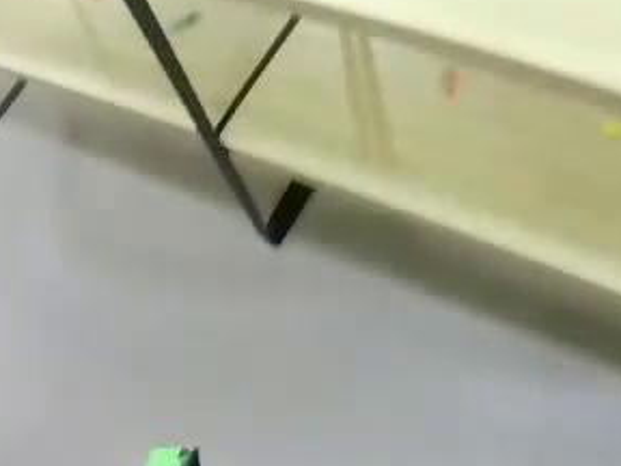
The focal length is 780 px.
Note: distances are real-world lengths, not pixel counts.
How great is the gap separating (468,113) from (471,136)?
2.0 centimetres

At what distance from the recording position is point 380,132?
54.4 centimetres

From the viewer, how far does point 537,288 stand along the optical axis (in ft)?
2.073

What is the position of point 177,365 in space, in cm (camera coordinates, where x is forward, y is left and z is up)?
(67.5, 11.8, -11.6)

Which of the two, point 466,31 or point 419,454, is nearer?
point 466,31

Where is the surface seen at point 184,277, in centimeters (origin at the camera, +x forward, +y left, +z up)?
(71.6, 11.7, -4.0)

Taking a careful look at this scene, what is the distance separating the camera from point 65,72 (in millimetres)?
650

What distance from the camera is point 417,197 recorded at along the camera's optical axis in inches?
20.16

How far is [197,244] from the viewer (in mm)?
729

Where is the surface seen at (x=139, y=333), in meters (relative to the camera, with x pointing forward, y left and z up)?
(0.699, 0.158, -0.090)

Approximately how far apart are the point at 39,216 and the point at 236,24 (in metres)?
0.315

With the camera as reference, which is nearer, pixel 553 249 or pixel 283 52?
pixel 553 249

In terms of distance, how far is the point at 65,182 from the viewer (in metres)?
0.804

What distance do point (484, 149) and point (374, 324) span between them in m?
0.200

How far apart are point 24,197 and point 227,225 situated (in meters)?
0.246

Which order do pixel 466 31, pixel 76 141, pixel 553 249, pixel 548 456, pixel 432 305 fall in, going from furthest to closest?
pixel 76 141
pixel 432 305
pixel 548 456
pixel 553 249
pixel 466 31

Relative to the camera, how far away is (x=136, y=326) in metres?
0.702

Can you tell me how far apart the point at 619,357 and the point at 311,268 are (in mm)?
276

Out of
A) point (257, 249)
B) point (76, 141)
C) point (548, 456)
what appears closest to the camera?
point (548, 456)

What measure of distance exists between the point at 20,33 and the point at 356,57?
1.103ft

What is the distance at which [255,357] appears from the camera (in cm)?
66.1

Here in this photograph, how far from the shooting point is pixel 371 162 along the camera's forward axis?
1.747 ft

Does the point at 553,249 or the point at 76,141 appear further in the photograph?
the point at 76,141
